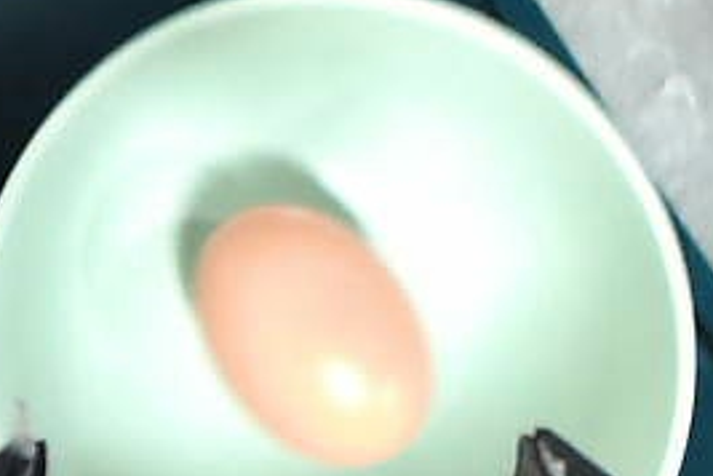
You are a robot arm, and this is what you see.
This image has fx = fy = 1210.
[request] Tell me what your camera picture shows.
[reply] The picture shows a light brown egg lying in a pale green round bowl, with the dark tips of my gripper at the bottom edge.
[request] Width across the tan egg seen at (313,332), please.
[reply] 4.4 cm
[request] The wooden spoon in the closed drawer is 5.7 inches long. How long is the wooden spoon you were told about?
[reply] The wooden spoon is 5.7 inches long.
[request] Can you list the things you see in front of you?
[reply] I see an egg, a pale green bowl, dark gripper tips, and a dark blue and gray background.
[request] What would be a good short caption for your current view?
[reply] Brown egg in a pale green bowl
